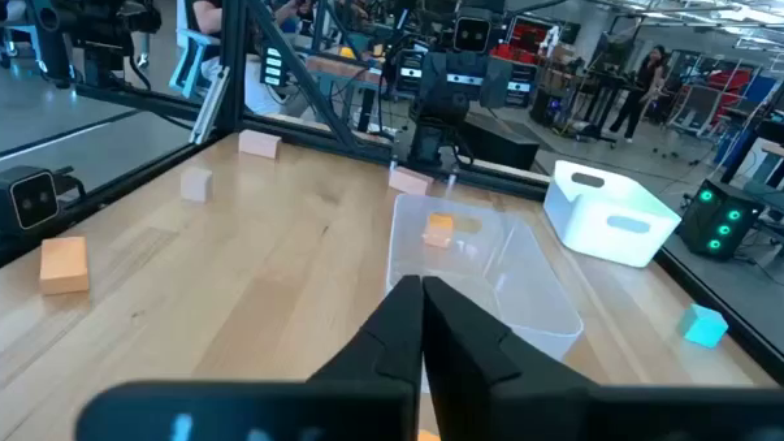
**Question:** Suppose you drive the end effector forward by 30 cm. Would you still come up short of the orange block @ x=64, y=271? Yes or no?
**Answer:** no

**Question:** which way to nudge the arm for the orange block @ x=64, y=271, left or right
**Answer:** Confirmed: left.

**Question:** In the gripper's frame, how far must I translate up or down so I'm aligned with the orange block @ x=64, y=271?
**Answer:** Shift 8.9 cm down.

